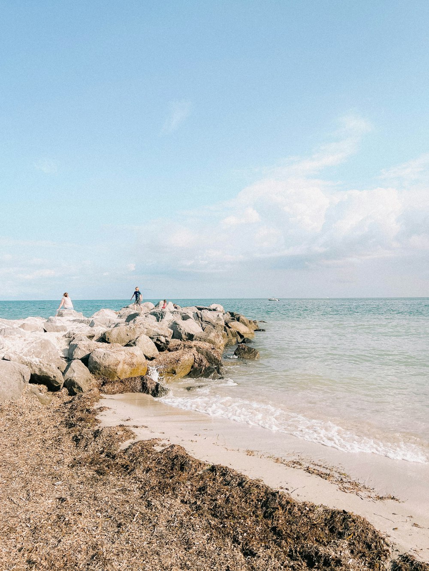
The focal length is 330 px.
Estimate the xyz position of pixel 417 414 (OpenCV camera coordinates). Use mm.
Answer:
(4739, 3003, 7746)

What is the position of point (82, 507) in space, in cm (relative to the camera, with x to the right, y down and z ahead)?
(-142, 240, 357)

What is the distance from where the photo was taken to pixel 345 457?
5.54 metres

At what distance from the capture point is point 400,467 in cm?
523

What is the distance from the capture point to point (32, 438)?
5.52 meters

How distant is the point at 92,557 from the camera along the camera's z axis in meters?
2.89

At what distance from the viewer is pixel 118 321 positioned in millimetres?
19438

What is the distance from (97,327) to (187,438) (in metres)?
9.91

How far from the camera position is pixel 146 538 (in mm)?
3137

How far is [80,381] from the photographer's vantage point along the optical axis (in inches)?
326

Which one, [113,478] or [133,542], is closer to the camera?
[133,542]

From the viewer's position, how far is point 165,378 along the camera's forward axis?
10500 millimetres

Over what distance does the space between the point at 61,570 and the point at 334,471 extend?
3.82 m

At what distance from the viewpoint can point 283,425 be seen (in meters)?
6.98

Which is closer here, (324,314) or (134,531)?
(134,531)

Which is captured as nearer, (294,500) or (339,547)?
(339,547)

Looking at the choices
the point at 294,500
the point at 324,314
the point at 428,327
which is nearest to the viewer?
the point at 294,500

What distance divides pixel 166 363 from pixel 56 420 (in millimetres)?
4726

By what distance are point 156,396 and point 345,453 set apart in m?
4.91

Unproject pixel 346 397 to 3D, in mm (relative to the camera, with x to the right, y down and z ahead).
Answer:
(3598, 3054, 9055)

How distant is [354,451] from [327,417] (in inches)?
69.8

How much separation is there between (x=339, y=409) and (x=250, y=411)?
2212mm

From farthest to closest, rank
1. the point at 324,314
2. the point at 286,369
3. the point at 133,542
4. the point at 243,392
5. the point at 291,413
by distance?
the point at 324,314 → the point at 286,369 → the point at 243,392 → the point at 291,413 → the point at 133,542
